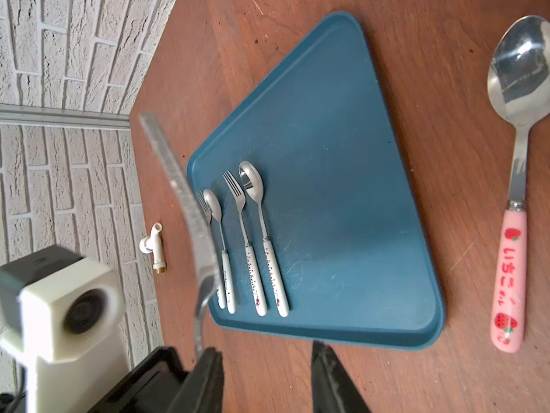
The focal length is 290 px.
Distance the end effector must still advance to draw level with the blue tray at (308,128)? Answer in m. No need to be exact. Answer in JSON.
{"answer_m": 0.23}
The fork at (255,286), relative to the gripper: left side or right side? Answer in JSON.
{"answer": "left"}
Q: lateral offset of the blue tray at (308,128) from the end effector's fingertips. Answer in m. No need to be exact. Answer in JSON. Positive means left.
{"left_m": -0.04}
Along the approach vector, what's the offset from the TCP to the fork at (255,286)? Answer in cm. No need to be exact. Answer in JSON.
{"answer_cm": 23}
